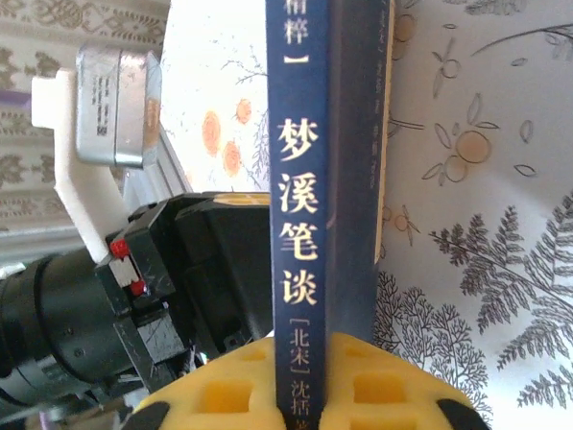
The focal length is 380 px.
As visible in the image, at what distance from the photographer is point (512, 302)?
125 mm

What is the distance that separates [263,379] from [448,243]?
0.100 metres

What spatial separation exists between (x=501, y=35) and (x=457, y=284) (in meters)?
0.088

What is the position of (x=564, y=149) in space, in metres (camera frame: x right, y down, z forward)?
(0.083, -0.020, 0.108)

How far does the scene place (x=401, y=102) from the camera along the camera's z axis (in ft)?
0.502

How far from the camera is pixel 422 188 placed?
14.9cm

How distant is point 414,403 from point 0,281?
0.554 feet

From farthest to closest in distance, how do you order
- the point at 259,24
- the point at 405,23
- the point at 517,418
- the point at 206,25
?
1. the point at 206,25
2. the point at 259,24
3. the point at 405,23
4. the point at 517,418

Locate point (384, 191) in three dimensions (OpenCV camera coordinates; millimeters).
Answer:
(43, -10, 165)

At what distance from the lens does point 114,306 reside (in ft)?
0.416

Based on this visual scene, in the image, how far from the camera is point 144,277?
0.126 metres

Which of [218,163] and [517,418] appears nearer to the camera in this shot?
[517,418]

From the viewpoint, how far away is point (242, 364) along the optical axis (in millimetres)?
75

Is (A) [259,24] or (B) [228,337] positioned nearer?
(B) [228,337]

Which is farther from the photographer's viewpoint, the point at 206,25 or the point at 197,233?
the point at 206,25

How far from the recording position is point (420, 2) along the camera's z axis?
0.463 ft

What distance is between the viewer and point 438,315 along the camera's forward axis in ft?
0.488

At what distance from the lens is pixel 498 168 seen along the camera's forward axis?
0.124m

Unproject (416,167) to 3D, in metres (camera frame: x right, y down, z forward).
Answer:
(0.053, -0.019, 0.151)

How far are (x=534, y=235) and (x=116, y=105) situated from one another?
14.9cm

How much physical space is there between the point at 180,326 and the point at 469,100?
12.9cm

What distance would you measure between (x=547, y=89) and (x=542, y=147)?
0.017 m

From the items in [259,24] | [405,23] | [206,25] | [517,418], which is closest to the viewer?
[517,418]
